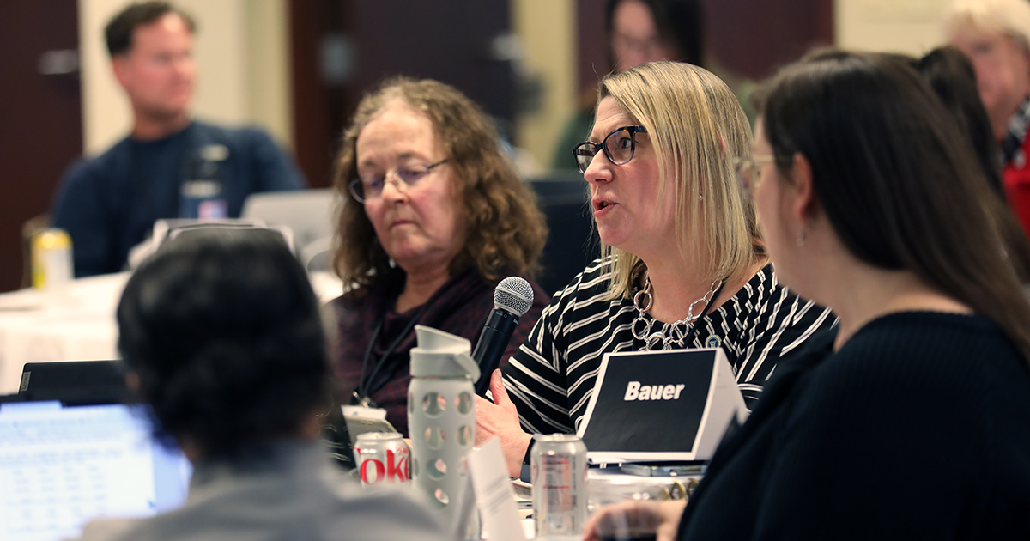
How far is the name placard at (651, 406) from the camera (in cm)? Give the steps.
Edge pixels: (582, 418), (747, 413)
Actual size ≈ 18.8 cm
Size in pixels = √((747 − 582)² + (418 − 413)²) = 165 px
Focal length ≈ 4420 px
Distance = focal length × actual size ÷ size in pixels = 4420 × 18.8 ÷ 165 = 503.6 cm
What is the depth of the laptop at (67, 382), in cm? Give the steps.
Edge pixels: (19, 386), (125, 382)
Actual size ≈ 12.0 cm
Size in pixels = √((125 − 19)² + (386 − 382)²) = 106 px
Distance = focal length × actual size ÷ size in pixels = 4420 × 12.0 ÷ 106 = 500.4 cm
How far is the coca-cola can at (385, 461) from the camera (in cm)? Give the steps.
Edge pixels: (355, 457), (410, 457)
Actual size ≈ 6.4 cm
Size in pixels = 410 − 355 = 55 px
Distance = focal length × actual size ÷ size in pixels = 4420 × 6.4 ÷ 55 = 514.3 cm
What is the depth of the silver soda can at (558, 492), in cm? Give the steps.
Edge pixels: (557, 434), (559, 538)
Actual size ≈ 11.7 cm
Size in pixels = √((559 − 557)² + (538 − 434)²) = 104 px
Distance = focal length × actual size ÷ size in pixels = 4420 × 11.7 ÷ 104 = 497.2 cm
